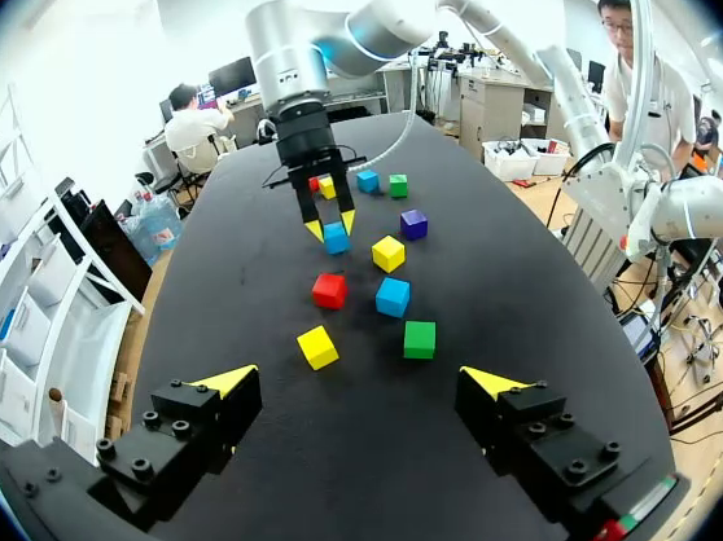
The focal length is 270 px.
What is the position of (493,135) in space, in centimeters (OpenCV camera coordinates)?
(104.6, -107.3, 179.4)

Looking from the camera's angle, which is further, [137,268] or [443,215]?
[137,268]

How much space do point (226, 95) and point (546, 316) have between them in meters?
3.27

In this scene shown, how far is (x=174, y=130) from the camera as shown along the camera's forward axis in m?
1.51

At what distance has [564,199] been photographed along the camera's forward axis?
5.315ft

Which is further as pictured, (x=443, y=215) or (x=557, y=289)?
(x=443, y=215)

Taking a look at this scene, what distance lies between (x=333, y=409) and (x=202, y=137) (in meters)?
2.16

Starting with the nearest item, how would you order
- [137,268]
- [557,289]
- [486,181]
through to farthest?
[557,289]
[486,181]
[137,268]

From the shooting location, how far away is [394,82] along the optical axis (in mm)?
2457

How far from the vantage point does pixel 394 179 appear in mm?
462

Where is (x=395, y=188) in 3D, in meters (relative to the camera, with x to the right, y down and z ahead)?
(0.060, -0.144, 0.461)

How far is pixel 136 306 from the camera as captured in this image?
1.32m

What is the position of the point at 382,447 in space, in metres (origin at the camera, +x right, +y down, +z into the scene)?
(0.020, 0.164, 0.215)

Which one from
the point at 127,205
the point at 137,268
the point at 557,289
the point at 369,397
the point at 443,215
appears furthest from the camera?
the point at 127,205

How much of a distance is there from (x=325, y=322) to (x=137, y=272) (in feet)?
6.29

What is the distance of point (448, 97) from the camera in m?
2.17

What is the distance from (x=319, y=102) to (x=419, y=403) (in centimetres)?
37.4

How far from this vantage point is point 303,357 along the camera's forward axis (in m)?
0.29

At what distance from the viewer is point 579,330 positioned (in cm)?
25.3

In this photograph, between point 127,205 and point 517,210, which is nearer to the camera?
point 517,210

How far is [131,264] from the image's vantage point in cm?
139.1

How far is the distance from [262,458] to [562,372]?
0.33 m

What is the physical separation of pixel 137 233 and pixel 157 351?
6.270 feet
